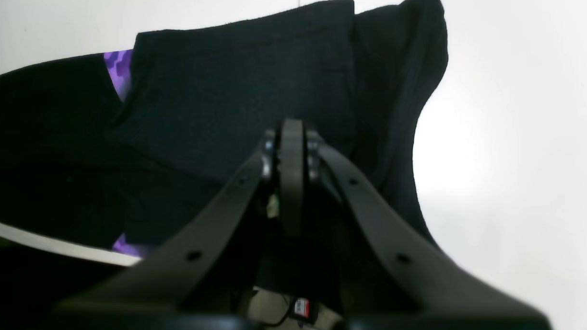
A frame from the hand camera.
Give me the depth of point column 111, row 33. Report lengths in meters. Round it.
0.25 m
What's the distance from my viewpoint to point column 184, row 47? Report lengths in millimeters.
210 mm
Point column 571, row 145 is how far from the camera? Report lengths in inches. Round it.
6 in
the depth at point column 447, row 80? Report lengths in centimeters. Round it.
16 cm
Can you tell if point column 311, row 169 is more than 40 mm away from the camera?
Yep
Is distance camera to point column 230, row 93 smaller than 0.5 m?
Yep
